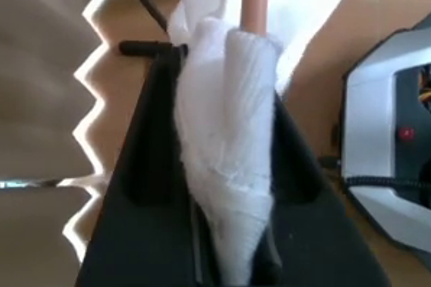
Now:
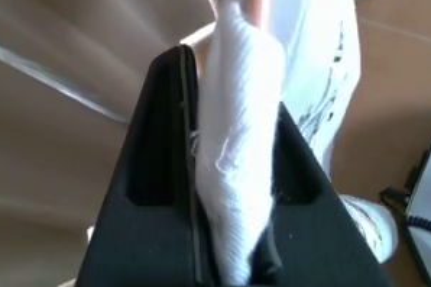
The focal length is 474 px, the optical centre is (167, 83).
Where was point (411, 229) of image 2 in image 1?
[352, 189]
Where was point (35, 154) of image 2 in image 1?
out of view
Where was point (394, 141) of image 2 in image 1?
[306, 104]
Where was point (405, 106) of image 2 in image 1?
[306, 68]
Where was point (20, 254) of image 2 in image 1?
out of view
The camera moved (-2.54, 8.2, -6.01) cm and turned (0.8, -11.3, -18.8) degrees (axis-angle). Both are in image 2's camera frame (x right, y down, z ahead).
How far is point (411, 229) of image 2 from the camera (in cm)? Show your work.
Match in image 1: (352, 189)
Lens distortion: small
Corrected for the turn = (352, 189) rotated by (-0.8, 11.3, 18.8) degrees = (418, 282)
Parallax in y = 282 - 229 = 53 px
Pixels from centre = 282 - 83 = 199 px
Depth = (focal length * move down - pixels from centre * move ahead) / parallax = (474 * 8.2 - 199 * (-6.01)) / 53 = (3886.8 - (-1195.99)) / 53 = 5082.79 / 53 = 95.9 cm
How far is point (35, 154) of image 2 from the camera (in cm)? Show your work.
Match in image 1: out of view, so can't triangulate
Depth by eye: about 100.3 cm
